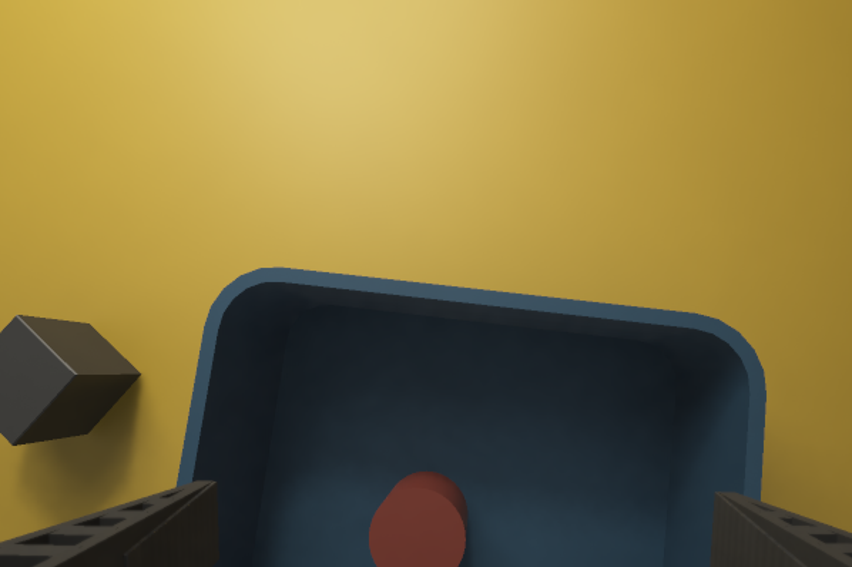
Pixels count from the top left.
Is the bin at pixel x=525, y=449 located on the left relative to the gripper in this image?
[a] No
[b] Yes
[a]
How deep is the spot at pixel x=475, y=43 relative to the fingertips, in the gripper's pointing direction?
[a] 21.2 cm
[b] 41.1 cm
[a]
Shift the hand to face the block: how much over and up or down?
[a] right 20.2 cm / up 0.2 cm
[b] left 20.2 cm / up 0.2 cm
[b]
Where is the cylinder vertically relative to where my hand is pointing, in the wrist camera image?
[a] down 6.6 cm
[b] up 6.6 cm
[a]
Give the depth of the cylinder relative to the camera.
[a] 32.6 cm
[b] 47.0 cm
[c] 22.6 cm
[d] 15.7 cm
[c]
